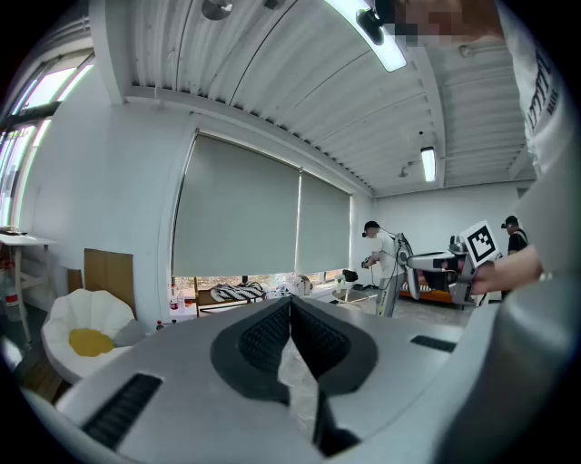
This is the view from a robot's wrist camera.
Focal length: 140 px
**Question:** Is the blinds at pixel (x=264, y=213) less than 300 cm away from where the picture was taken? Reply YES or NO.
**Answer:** YES

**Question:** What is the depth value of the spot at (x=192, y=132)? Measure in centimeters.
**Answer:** 123.6 cm

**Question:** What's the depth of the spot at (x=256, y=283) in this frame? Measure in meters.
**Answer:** 1.425 m

